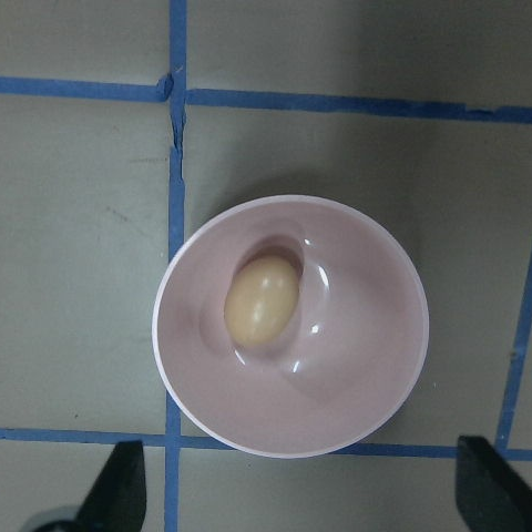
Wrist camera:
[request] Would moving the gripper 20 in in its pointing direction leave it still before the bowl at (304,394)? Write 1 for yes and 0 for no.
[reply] 0
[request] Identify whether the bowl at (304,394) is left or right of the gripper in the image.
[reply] Right
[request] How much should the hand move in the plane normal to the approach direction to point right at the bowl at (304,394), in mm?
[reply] 17 mm right / 42 mm down
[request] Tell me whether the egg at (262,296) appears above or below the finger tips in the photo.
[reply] Above
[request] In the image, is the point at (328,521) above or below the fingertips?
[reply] Below
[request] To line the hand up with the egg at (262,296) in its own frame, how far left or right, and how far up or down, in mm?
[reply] 10 mm left / 23 mm up
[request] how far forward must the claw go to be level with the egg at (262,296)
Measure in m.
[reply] 0.155 m
